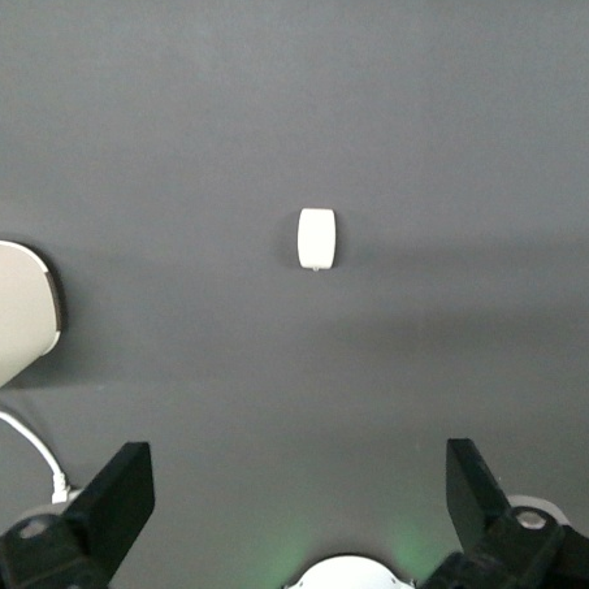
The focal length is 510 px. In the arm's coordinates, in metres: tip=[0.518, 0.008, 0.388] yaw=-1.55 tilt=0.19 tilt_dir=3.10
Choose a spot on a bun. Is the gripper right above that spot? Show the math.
Bun: at (316, 238)
Going straight down, the gripper lands at: (326, 246)
Error right in the picture ≈ -0.010 m
Error up in the picture ≈ 0.009 m
Picture right, in the arm's axes = (cos(yaw), sin(yaw)) = (cos(-1.55), sin(-1.55)) = (0.021, -1.000)
Picture up, in the arm's axes = (-sin(yaw), cos(yaw)) = (1.000, 0.021)
Move = error right × picture right + error up × picture up = -0.010 × (0.021, -1.000) + 0.009 × (1.000, 0.021) = (0.009, 0.010) m
New position = tip + move = (0.518, 0.008) + (0.009, 0.010) = (0.527, 0.018) m
Length of the move = √(0.009² + 0.010²) = 0.013 m
Lined up (within 0.02 m)? 0.013 < 0.02, so yes
